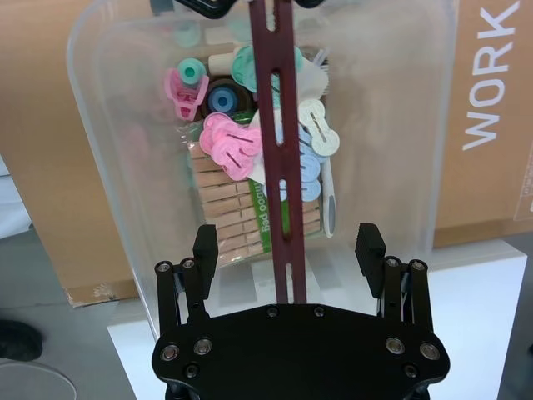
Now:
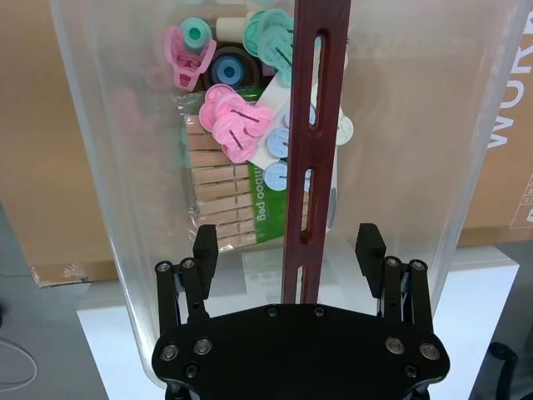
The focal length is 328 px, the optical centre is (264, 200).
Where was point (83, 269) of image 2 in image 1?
[110, 288]
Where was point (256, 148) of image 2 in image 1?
[253, 166]
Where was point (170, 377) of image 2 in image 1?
on the gripper
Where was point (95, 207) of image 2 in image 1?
[117, 230]
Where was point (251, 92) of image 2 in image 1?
[244, 117]
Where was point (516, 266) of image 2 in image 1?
[524, 257]
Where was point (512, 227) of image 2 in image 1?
[516, 218]
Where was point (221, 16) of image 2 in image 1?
[212, 54]
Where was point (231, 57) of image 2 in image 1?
[224, 87]
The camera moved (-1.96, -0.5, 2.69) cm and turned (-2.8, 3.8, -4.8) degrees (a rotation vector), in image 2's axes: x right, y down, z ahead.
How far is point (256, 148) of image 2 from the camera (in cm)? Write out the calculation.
Match in image 1: (253, 166)
Lens distortion: small
Corrected for the turn = (253, 166) rotated by (2.8, -3.8, 4.8) degrees = (235, 148)
Disparity in x = 235 - 256 = -21 px
Pixels from centre = 235 - 264 = -29 px
Depth = (focal length · move right - pixels from centre · move ahead) / disparity = (328 · (-1.96) - (-29) · 2.69) / (-21) = (-642.88 - (-78.01)) / (-21) = -564.87 / (-21) = 26.9 cm
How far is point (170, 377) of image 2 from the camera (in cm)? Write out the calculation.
Match in image 1: it moves with the camera, so can't triangulate
Estimated depth ≈ 10.0 cm
